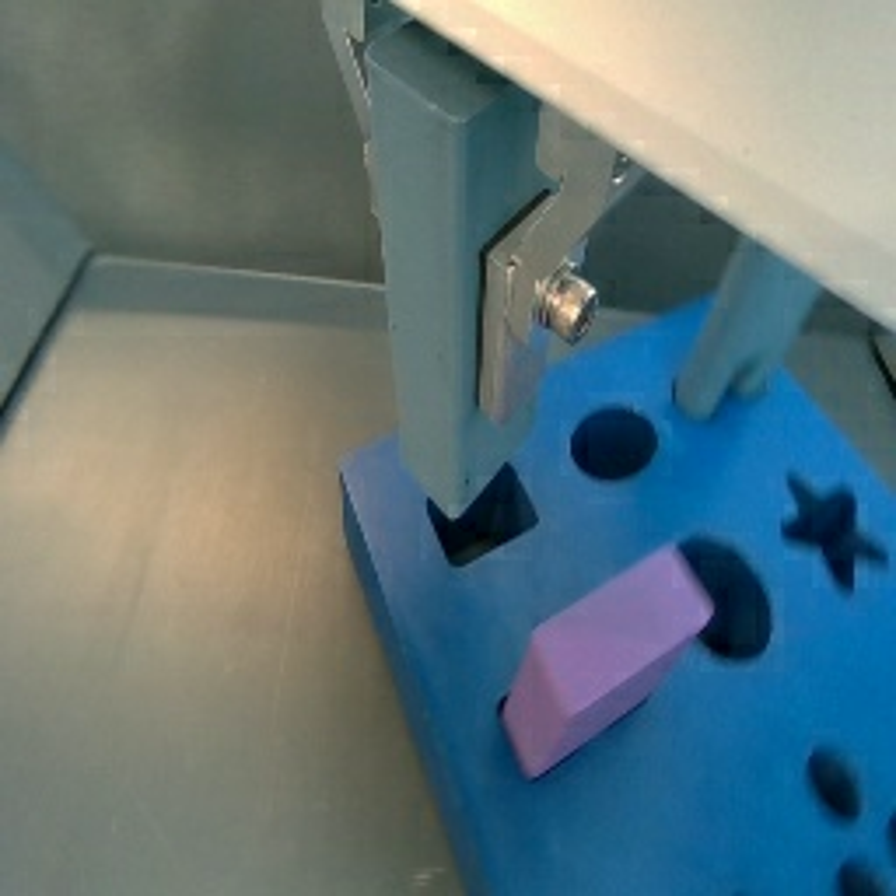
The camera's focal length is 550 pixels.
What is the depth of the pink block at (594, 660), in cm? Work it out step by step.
Real size ~ 7.0 cm
Opposite edges: (506, 724), (699, 585)
Size in the image = sqrt((699 - 506)**2 + (724 - 585)**2) = 238 px
Depth = focal length * real size / size in the image = 550 * 7.0 / 238 = 16.2 cm
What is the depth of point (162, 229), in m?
0.353
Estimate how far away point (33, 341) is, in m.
0.316
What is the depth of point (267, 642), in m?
0.248
